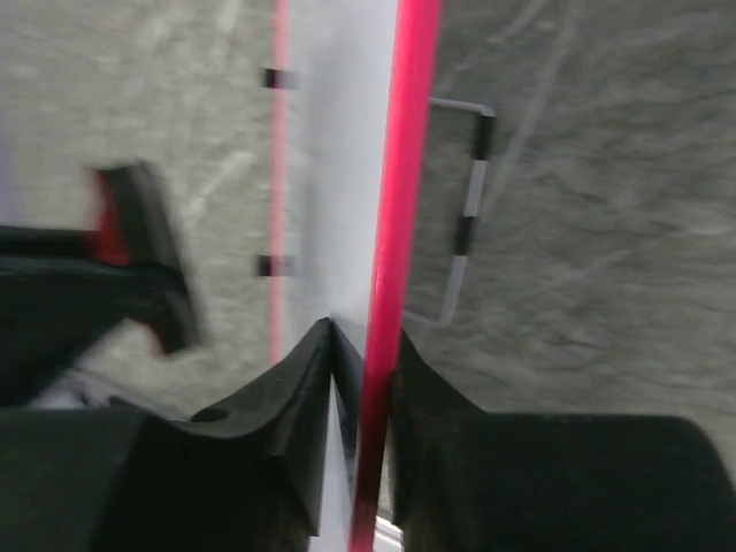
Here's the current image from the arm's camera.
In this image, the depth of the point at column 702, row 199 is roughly 23 cm.
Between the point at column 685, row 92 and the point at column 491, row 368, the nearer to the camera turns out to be the point at column 685, row 92.
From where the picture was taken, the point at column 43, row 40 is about 50 cm away.
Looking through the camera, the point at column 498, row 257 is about 30 cm away.
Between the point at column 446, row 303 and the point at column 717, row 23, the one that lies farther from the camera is the point at column 446, row 303.
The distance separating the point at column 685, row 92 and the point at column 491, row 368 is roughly 20 cm.
